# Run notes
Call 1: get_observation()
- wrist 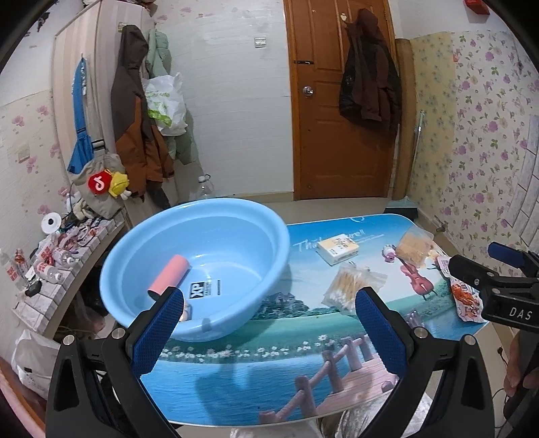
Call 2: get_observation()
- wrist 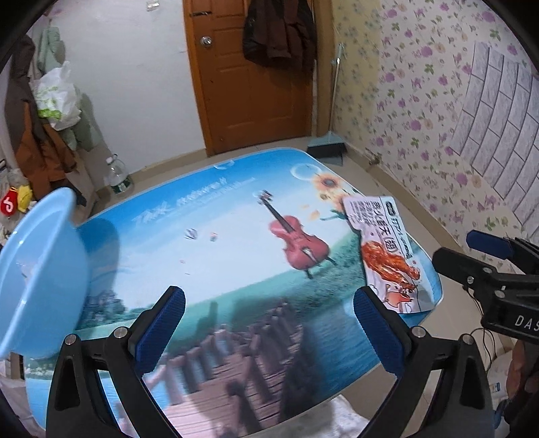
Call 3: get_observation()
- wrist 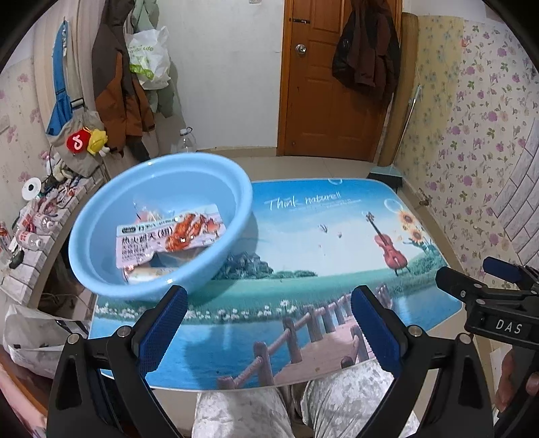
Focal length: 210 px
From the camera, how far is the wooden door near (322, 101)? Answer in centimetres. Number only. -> 132.7
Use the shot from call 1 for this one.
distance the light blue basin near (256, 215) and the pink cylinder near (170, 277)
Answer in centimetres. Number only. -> 16.7
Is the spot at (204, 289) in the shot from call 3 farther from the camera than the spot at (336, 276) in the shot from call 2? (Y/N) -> Y
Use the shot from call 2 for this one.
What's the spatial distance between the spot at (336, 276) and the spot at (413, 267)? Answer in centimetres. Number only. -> 8.6
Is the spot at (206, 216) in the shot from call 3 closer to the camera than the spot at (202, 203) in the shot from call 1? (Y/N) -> Y
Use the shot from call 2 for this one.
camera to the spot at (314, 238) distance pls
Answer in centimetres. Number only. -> 22.1
